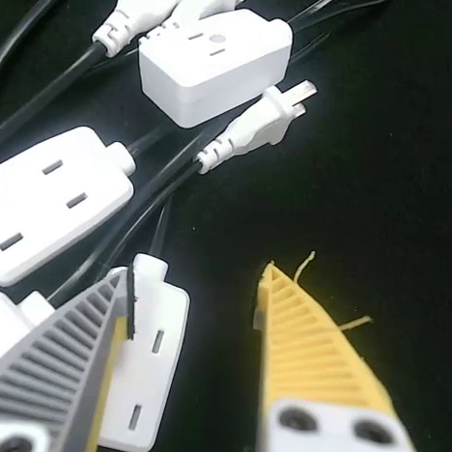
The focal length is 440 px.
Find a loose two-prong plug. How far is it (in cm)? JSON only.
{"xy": [261, 128], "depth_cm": 15.7}
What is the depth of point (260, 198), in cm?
17.4
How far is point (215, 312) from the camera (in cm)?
15.9
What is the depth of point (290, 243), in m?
0.174
